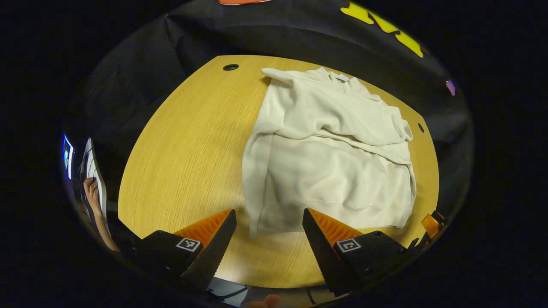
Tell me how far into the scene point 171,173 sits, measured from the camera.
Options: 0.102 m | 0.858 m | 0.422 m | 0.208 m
0.208 m

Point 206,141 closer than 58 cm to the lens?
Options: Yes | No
Yes

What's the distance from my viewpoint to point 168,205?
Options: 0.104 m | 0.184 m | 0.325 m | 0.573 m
0.184 m

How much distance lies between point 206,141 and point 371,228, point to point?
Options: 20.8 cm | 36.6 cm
36.6 cm

